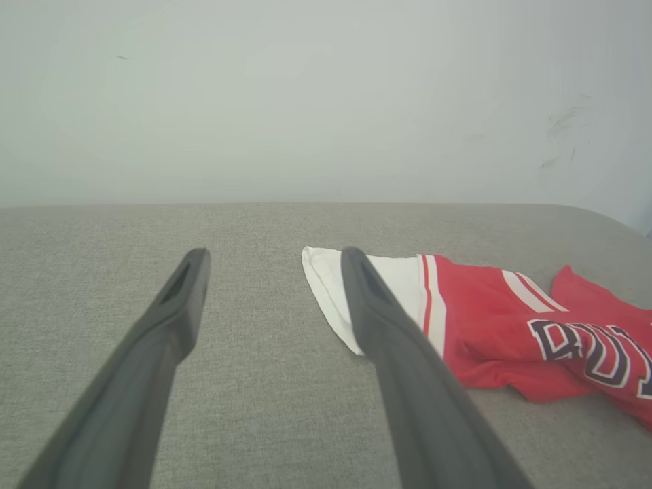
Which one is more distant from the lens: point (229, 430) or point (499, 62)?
I think point (499, 62).
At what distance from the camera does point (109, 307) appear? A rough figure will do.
About 25 cm from the camera.
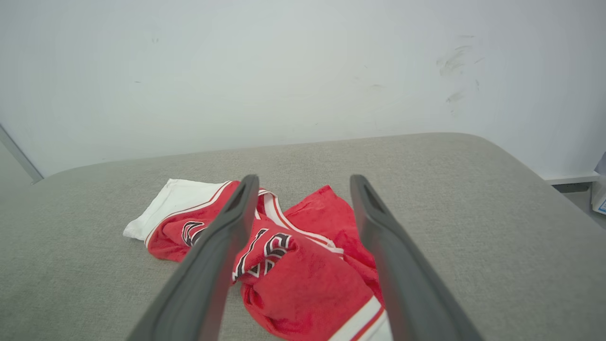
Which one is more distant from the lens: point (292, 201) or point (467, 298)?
I think point (292, 201).
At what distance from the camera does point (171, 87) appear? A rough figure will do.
About 63 cm from the camera.
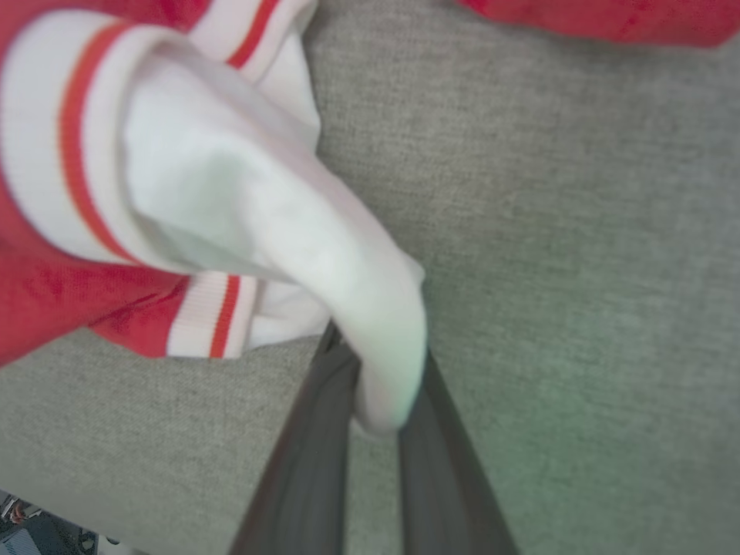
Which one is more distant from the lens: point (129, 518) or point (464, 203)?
I think point (129, 518).
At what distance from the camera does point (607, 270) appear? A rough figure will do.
About 8 cm from the camera.
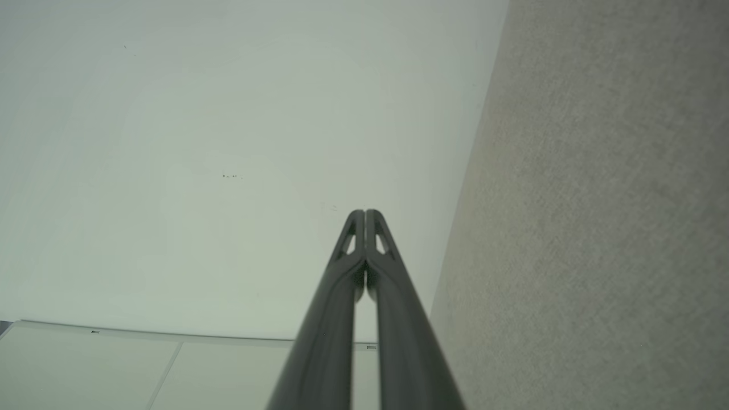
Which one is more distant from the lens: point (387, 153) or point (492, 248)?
I think point (387, 153).
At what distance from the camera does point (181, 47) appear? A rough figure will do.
About 49 cm from the camera.
